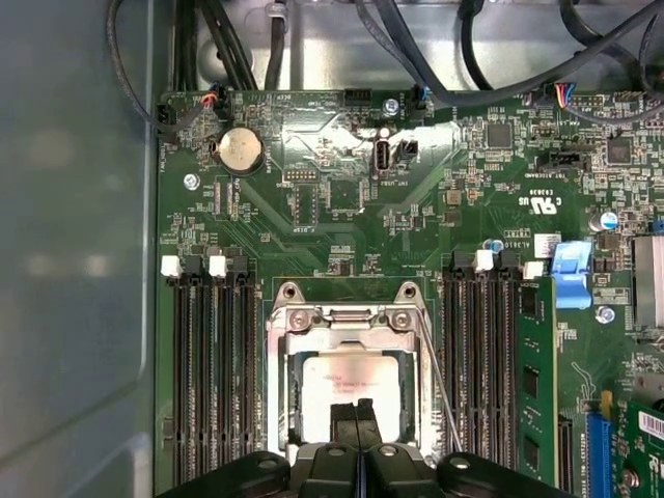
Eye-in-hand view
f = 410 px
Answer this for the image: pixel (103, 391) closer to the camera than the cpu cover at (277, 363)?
yes
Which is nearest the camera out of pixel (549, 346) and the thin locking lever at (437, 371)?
pixel (549, 346)
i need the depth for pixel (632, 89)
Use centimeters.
roughly 20.9 cm
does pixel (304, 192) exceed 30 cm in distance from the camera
no
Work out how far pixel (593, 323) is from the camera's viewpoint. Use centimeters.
roughly 19.2 cm
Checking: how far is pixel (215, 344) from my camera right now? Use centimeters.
roughly 18.8 cm
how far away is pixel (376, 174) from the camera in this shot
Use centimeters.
roughly 19.3 cm
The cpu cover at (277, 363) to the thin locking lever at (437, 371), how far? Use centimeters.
roughly 7.3 cm
